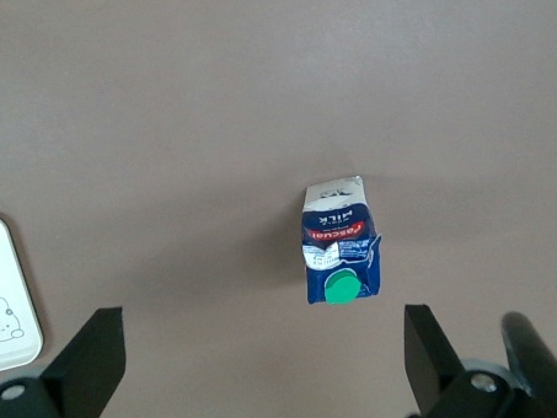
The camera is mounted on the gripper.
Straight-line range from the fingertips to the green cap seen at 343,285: 288 mm.
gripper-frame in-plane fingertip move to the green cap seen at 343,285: 58 mm to the right, 105 mm down.
